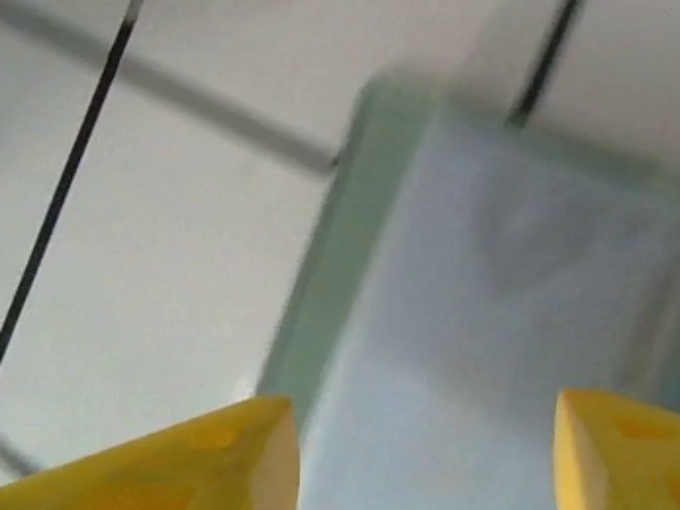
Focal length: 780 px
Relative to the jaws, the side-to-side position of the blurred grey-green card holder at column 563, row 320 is 26 millimeters right.
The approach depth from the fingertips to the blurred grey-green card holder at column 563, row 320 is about 42 millimeters.
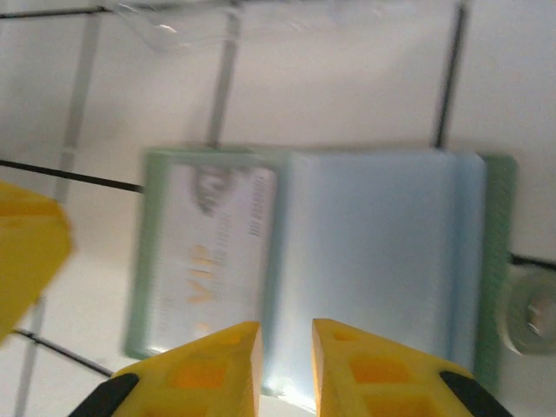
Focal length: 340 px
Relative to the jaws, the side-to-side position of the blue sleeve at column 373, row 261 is 32 millimeters right.
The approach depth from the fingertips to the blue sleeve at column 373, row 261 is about 33 millimeters.
